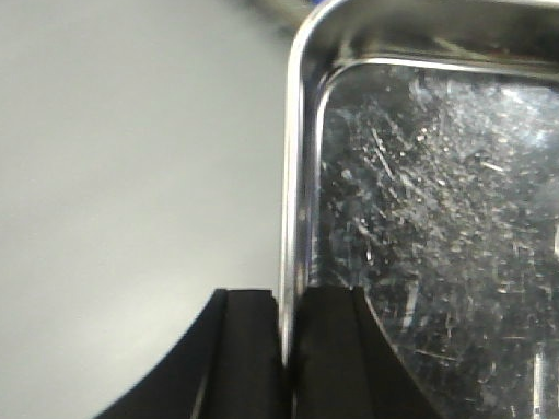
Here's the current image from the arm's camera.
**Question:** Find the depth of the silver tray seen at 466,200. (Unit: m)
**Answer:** Roughly 0.181 metres

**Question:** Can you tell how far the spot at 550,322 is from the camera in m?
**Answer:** Roughly 0.182 metres

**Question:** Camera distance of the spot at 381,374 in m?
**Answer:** Roughly 0.092 metres

